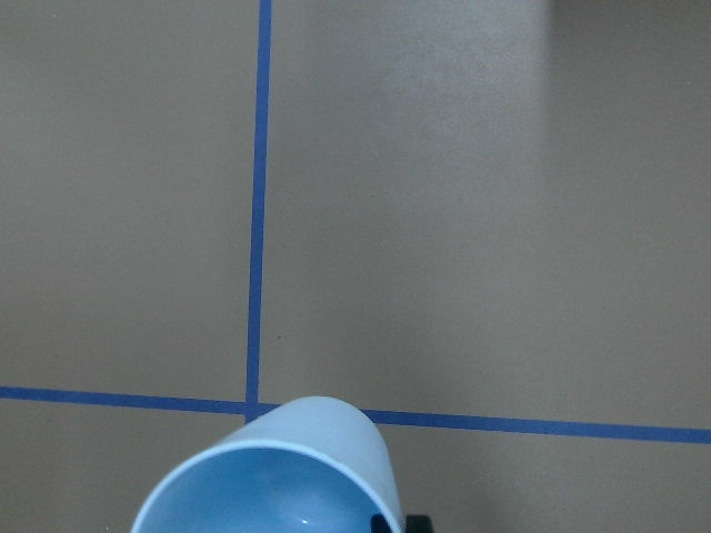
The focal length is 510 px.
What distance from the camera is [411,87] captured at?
0.39 metres

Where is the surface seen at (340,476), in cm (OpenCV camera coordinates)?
(-0.7, 9.3, 22.4)

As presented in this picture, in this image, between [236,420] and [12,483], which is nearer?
[236,420]

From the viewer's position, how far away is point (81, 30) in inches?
16.65

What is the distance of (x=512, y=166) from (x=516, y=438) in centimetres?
20.0

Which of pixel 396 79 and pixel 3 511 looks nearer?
pixel 396 79

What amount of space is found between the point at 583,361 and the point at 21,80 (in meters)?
0.50

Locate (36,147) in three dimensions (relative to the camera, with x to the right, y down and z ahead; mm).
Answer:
(-268, -99, 428)

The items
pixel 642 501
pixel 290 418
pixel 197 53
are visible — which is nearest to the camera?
pixel 290 418

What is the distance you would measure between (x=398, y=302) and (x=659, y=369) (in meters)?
0.19

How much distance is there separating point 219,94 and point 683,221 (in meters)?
0.36

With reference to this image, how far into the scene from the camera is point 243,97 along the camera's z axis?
404mm

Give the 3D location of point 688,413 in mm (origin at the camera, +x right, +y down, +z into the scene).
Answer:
(234, 105, 360)

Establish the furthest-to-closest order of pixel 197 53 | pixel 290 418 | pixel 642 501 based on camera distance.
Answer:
1. pixel 197 53
2. pixel 642 501
3. pixel 290 418

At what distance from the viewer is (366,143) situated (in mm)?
390

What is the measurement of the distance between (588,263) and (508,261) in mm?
56

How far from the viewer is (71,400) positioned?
0.42m

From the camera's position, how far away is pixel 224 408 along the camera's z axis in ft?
1.33

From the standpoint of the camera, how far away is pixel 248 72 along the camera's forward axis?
40.3 cm

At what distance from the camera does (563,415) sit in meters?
0.37

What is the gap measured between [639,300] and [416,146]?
19.5 cm

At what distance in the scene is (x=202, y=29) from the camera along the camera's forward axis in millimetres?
408

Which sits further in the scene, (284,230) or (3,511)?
(3,511)
